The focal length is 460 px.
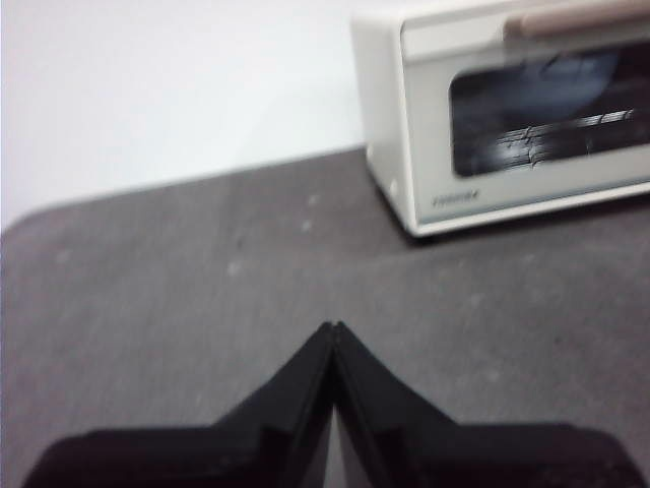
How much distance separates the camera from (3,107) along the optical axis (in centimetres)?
63.5

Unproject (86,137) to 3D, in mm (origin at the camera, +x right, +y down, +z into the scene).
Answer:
(-355, -155, 671)

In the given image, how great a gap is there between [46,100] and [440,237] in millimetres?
573

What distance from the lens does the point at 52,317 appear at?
0.419 meters

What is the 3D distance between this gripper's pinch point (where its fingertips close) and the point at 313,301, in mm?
259

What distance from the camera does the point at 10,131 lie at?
2.127 feet

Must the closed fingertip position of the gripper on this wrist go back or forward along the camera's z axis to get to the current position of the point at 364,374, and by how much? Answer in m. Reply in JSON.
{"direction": "back", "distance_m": 0.026}

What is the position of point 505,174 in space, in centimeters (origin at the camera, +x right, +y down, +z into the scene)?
(14.5, -5.9, 38.8)

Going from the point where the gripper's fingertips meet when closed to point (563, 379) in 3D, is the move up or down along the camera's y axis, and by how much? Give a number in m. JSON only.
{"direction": "down", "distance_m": 0.050}

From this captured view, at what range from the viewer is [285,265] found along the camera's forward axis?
441 mm

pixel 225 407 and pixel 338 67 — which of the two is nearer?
pixel 225 407

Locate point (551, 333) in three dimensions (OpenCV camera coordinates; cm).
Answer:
(14.6, 5.9, 30.8)

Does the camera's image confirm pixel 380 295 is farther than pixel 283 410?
Yes

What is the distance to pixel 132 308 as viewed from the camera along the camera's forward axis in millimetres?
413

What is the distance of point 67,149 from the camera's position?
0.673 m

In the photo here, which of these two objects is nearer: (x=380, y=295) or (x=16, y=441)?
(x=16, y=441)

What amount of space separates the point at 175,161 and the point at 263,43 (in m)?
0.219

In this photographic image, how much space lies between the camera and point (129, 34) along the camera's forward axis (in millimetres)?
629

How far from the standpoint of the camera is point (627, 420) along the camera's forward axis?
244mm

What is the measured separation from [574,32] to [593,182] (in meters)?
0.133

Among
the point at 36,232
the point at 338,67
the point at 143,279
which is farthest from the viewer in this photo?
the point at 338,67

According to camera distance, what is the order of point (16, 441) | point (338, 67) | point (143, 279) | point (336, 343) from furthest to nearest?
point (338, 67) → point (143, 279) → point (16, 441) → point (336, 343)

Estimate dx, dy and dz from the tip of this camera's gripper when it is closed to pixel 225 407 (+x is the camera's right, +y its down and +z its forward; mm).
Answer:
(-69, 74, 172)

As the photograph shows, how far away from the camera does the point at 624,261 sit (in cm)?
36.6

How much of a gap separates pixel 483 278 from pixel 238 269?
22.6 centimetres

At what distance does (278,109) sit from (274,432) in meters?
0.685

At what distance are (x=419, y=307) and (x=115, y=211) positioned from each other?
1.540 ft
